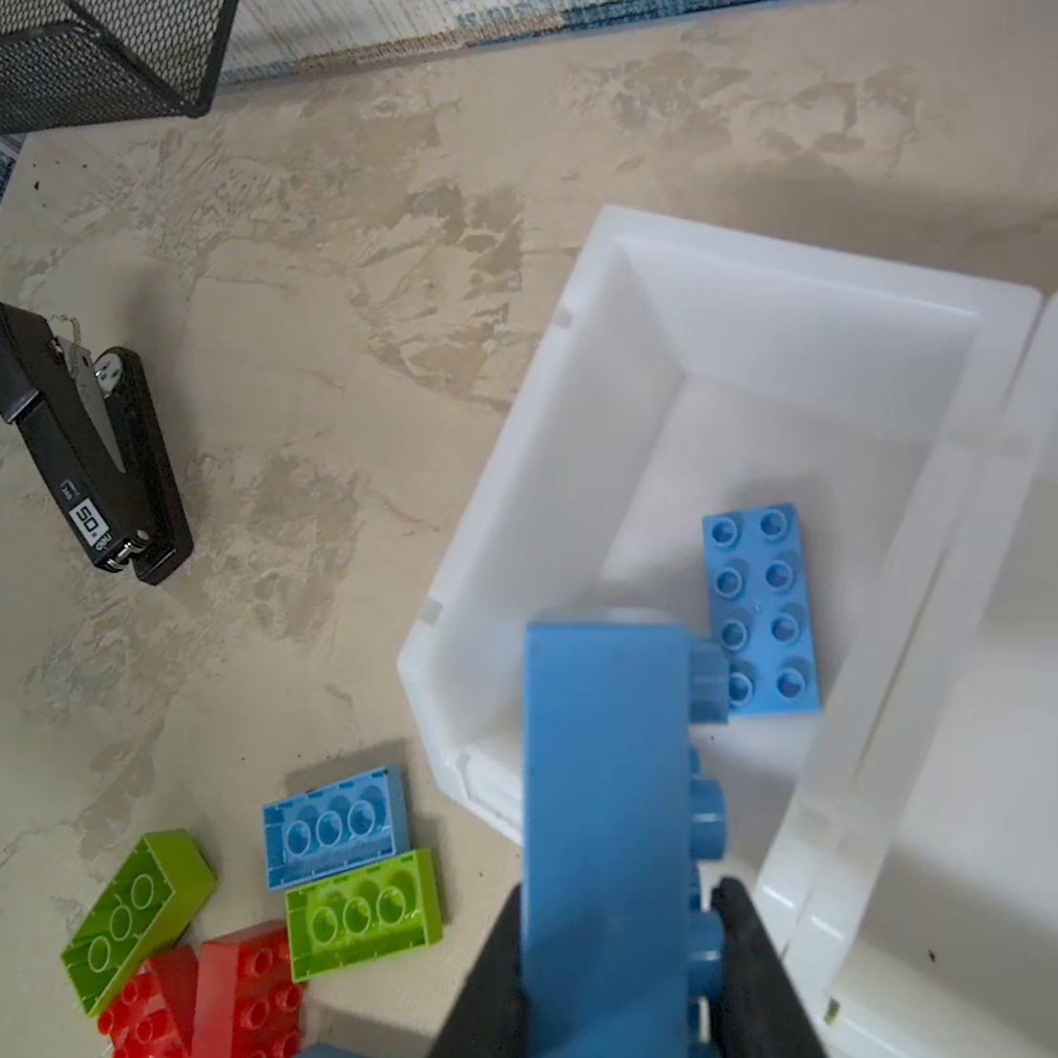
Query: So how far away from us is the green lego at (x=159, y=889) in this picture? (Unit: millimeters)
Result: 272 millimeters.
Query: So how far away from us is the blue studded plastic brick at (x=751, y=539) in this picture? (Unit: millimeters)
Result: 211 millimeters.
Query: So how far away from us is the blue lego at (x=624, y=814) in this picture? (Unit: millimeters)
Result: 76 millimeters.
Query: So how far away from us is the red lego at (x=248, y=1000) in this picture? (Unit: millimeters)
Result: 240 millimeters.
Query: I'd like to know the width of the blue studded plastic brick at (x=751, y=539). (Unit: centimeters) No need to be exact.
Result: 3 centimeters.
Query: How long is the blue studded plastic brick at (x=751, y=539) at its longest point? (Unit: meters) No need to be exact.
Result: 0.06 meters.
